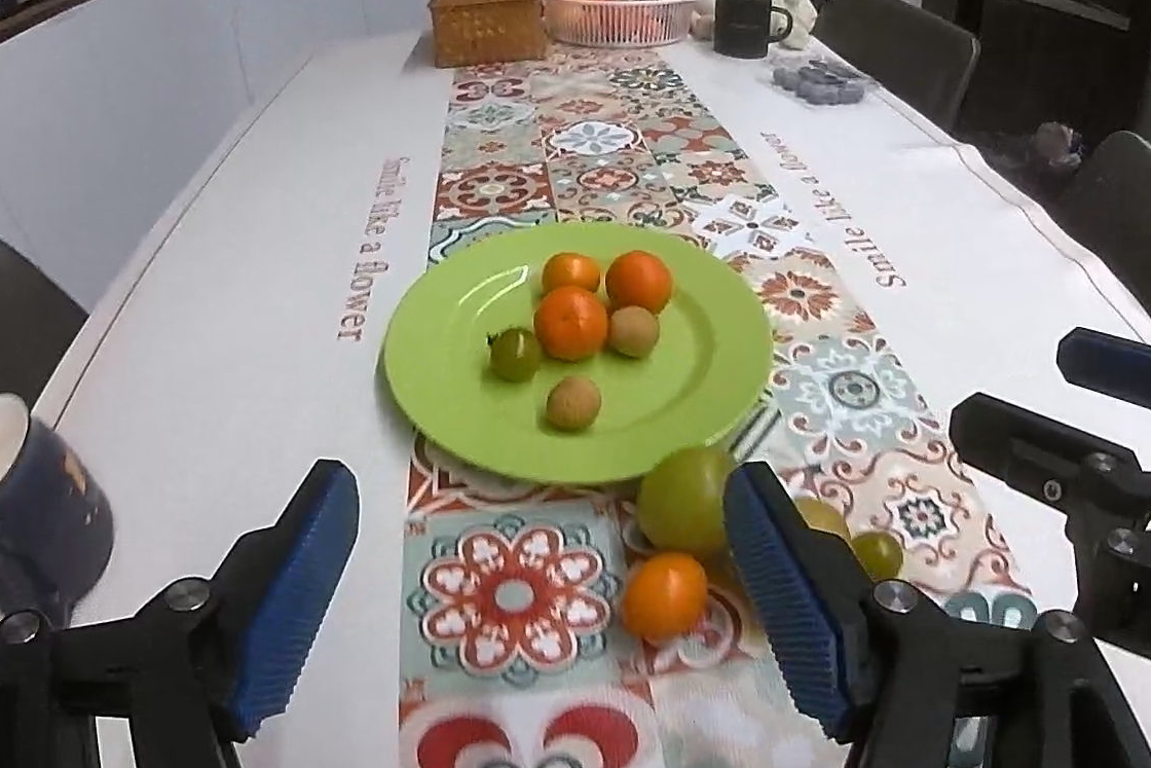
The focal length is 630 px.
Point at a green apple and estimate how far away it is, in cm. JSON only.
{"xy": [681, 497], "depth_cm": 24.3}
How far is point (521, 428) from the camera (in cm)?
31.9
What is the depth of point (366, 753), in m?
0.198
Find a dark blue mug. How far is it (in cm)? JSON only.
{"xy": [31, 515], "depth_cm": 21.1}
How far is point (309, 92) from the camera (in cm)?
84.3
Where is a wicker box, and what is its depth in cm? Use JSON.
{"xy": [487, 19], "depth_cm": 82.6}
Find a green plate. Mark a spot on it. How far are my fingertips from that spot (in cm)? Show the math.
Where the fingertips would meet: pixel (539, 472), depth ≈ 13.1 cm
Green plate: pixel (693, 390), depth ≈ 33.3 cm
Forward = object depth - fingertip depth = 33.3 - 13.1 = 20.2 cm
Right of the fingertips ≈ 8.3 cm
Down from the fingertips ≈ 1.0 cm
Distance = sqrt(forward^2 + right^2 + down^2) = sqrt(20.2^2 + 8.3^2 + 1.0^2) = 21.9 cm
